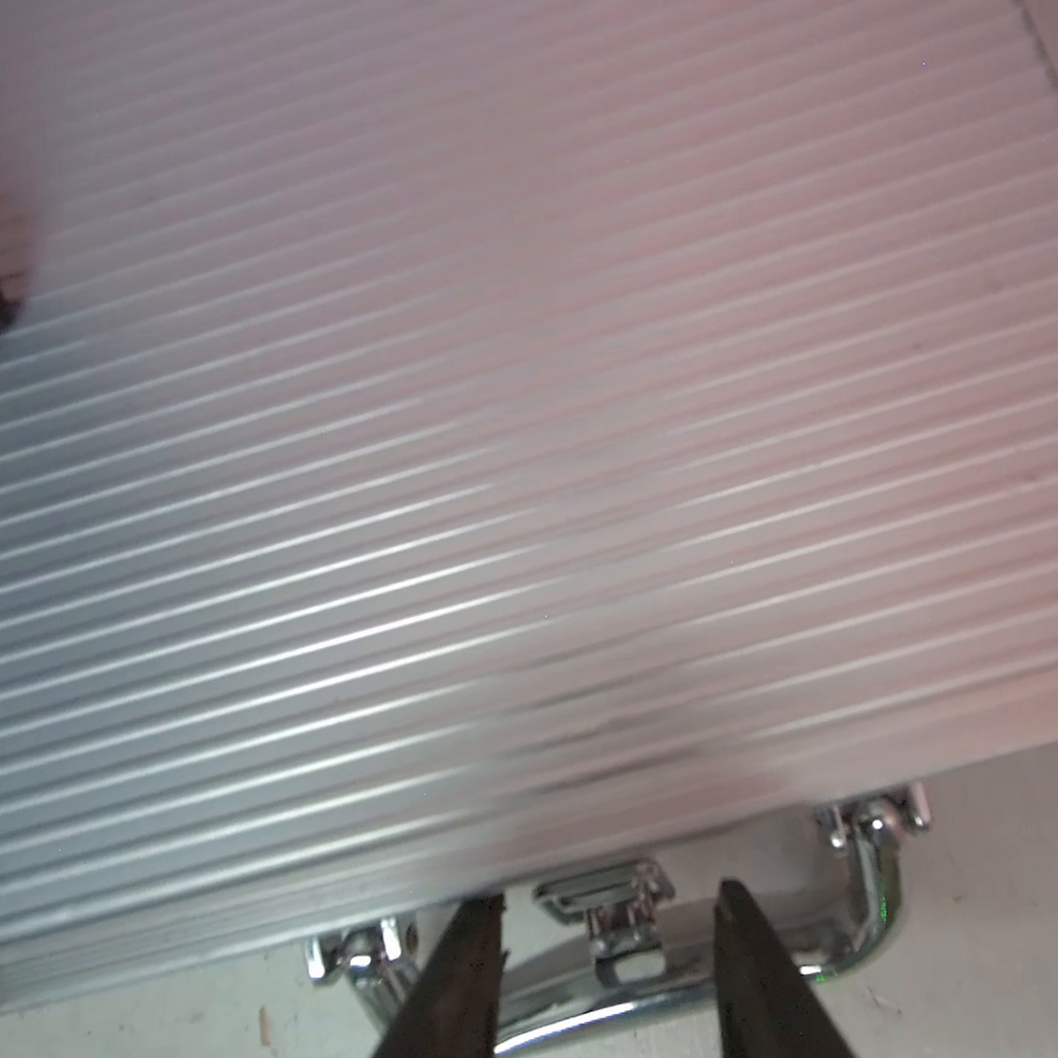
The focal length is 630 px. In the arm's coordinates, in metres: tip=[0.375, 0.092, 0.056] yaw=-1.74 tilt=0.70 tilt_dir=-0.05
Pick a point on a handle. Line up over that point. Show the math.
Handle: at (867, 911)
Spot straight below the gripper: (612, 912)
Gap right in the picture ≈ 0.049 m
Gap up in the picture ≈ -0.008 m
Picture right, in the arm's axes = (cos(yaw), sin(yaw)) = (cos(-1.74), sin(-1.74)) = (-0.168, -0.986)
Picture up, in the arm's axes = (-sin(yaw), cos(yaw)) = (0.986, -0.168)
Move = gap right × picture right + gap up × picture up = 0.049 × (-0.168, -0.986) + (-0.008) × (0.986, -0.168) = (-0.016, -0.047) m
Goal = tip + move = (0.375, 0.092) + (-0.016, -0.047) = (0.359, 0.045) m
Distance to move = √((-0.016)² + (-0.047)²) = 0.050 m
Lined up before moving (within 0.02 m)? 0.050 ≥ 0.02, so no
